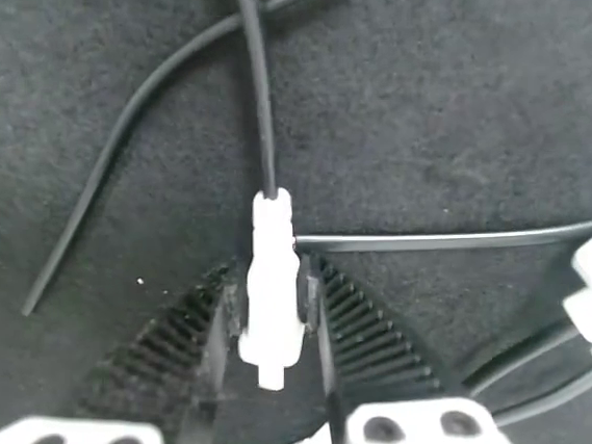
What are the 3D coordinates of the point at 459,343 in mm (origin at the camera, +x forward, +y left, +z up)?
(137, -46, -35)

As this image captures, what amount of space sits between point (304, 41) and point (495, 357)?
103mm

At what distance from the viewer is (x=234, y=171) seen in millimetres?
112

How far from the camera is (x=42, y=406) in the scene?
144 mm

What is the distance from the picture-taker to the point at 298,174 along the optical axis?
0.113 m

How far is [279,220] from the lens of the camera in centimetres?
11.2

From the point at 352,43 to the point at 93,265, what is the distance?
0.278ft

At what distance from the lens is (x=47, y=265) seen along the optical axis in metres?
0.123

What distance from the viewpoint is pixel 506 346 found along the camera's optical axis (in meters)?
0.138

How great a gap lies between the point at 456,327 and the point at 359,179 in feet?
0.174

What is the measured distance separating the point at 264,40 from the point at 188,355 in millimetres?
67

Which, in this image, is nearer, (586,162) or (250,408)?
(586,162)

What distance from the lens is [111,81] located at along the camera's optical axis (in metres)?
0.103

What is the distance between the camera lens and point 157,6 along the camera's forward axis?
9.6 centimetres

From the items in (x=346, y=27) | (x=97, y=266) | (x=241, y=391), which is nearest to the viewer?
(x=346, y=27)

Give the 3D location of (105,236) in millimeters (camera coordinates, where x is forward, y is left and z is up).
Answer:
(119, 48, -4)

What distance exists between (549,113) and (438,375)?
0.212 ft

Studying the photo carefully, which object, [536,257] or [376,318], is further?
[536,257]

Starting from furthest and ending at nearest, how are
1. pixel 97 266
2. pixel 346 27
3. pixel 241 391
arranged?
pixel 241 391, pixel 97 266, pixel 346 27

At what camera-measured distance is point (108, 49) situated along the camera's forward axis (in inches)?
3.93

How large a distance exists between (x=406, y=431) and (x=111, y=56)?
0.092 metres

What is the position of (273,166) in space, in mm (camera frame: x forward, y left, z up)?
(109, 5, 13)

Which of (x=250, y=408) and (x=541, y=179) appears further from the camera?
(x=250, y=408)
